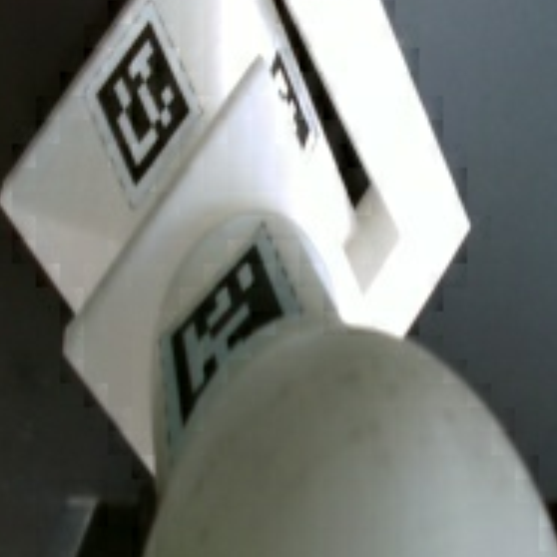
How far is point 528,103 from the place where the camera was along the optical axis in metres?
0.195

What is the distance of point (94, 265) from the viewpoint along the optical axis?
0.492 ft

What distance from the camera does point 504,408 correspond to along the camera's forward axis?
0.239 m

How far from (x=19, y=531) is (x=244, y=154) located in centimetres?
14.7

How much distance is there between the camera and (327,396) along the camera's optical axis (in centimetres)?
6.6

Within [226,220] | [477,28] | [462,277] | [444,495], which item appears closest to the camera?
[444,495]

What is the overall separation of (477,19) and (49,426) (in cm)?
18.6

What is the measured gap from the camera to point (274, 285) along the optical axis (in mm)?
78

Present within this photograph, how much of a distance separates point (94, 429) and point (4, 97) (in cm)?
7.6

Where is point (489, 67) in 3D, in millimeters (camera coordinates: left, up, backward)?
(-85, 48, -187)

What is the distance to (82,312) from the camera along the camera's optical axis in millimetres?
111

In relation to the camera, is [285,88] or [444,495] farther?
[285,88]

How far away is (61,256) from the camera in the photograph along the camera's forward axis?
15.1 cm

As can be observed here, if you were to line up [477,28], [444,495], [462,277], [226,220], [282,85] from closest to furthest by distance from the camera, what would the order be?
1. [444,495]
2. [226,220]
3. [282,85]
4. [477,28]
5. [462,277]

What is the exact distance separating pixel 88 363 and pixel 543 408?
0.231 m

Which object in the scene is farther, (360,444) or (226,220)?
(226,220)

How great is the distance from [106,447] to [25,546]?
0.040m

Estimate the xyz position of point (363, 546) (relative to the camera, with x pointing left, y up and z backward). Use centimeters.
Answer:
(-1.0, -1.8, -5.5)

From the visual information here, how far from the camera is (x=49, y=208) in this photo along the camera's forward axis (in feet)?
0.485

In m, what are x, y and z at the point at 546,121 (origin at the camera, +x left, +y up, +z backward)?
(-0.116, 0.038, -0.200)

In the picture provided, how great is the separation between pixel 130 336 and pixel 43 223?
0.178 ft

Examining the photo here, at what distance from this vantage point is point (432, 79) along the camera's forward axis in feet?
0.601

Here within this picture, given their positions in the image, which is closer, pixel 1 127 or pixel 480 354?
pixel 1 127
